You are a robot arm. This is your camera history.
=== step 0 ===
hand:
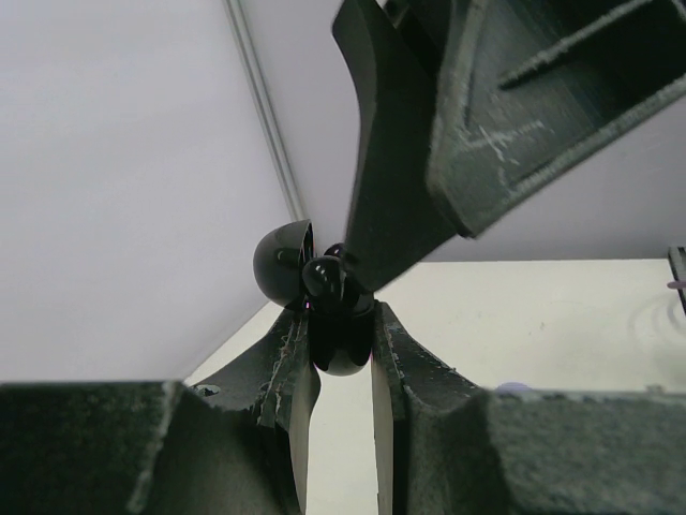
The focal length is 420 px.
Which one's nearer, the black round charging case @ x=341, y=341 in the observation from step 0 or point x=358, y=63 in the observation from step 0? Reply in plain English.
Measured from the camera, the closer of the black round charging case @ x=341, y=341 in the observation from step 0 and point x=358, y=63 in the observation from step 0 is the black round charging case @ x=341, y=341 in the observation from step 0.
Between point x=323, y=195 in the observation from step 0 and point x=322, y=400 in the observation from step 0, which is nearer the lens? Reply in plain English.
Measured from the camera, the closer of point x=322, y=400 in the observation from step 0 and point x=323, y=195 in the observation from step 0 is point x=322, y=400 in the observation from step 0.
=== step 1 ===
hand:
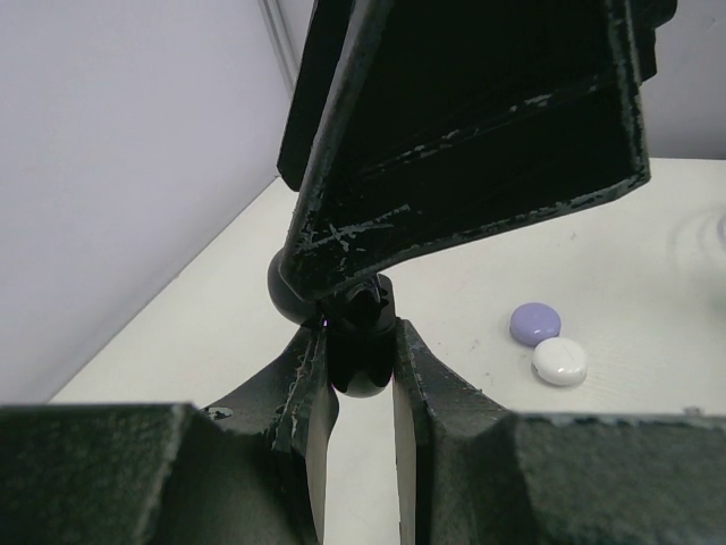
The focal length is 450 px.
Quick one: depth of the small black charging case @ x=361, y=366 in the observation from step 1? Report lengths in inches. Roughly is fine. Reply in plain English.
The camera sees the small black charging case @ x=361, y=366 in the observation from step 1 at a depth of 5 in.
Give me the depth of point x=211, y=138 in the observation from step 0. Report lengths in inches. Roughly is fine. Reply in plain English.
Looking through the camera, point x=211, y=138 in the observation from step 0 is about 31 in away.
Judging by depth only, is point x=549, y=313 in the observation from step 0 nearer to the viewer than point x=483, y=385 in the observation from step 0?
No
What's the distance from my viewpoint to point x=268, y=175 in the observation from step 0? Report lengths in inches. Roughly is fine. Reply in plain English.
As far as I can tell, point x=268, y=175 in the observation from step 0 is 37 in from the camera.
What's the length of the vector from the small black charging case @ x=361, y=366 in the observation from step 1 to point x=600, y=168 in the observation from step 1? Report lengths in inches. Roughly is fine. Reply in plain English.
The small black charging case @ x=361, y=366 in the observation from step 1 and point x=600, y=168 in the observation from step 1 are 3 in apart.
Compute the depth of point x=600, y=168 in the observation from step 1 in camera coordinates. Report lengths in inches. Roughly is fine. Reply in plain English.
The camera sees point x=600, y=168 in the observation from step 1 at a depth of 3 in.
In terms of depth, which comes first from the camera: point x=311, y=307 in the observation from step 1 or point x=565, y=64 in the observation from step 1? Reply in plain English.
From the camera's viewpoint, the closer of point x=311, y=307 in the observation from step 1 and point x=565, y=64 in the observation from step 1 is point x=565, y=64 in the observation from step 1.
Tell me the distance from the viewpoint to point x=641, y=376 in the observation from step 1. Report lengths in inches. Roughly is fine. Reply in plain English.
The camera sees point x=641, y=376 in the observation from step 1 at a depth of 16 in.
